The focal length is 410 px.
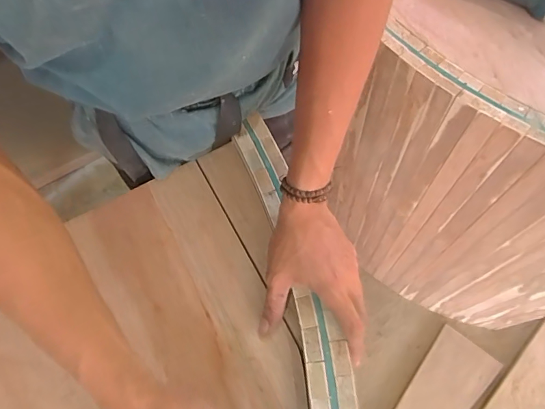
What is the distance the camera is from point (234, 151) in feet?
1.712

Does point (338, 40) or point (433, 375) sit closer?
point (338, 40)

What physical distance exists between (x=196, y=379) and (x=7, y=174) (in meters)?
0.255

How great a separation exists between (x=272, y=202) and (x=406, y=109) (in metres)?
0.277

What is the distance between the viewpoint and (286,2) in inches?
11.41

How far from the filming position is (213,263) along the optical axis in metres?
0.467

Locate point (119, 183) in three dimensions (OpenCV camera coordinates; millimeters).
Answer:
(-586, -84, 1585)

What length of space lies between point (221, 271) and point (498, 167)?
39.2cm

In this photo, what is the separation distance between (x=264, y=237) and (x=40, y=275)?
0.228 metres

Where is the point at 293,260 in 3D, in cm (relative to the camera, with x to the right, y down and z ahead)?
(2.1, 5.3, 38.8)

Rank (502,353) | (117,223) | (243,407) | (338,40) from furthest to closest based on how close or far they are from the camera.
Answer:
1. (502,353)
2. (117,223)
3. (243,407)
4. (338,40)

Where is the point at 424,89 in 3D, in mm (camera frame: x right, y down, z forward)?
(204, -155, 528)

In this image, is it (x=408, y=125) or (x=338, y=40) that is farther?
(x=408, y=125)

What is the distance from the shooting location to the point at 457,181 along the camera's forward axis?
62.4 centimetres

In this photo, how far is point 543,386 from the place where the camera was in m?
1.121

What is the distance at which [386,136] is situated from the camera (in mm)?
678

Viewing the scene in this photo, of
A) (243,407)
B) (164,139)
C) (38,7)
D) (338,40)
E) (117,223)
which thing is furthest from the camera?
(117,223)

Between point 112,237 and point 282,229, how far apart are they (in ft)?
0.699

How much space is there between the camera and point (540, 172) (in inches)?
19.69

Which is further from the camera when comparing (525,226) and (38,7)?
(525,226)

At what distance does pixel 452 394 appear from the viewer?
1183 mm

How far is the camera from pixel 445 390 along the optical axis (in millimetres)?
1192

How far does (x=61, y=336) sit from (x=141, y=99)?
0.200 m
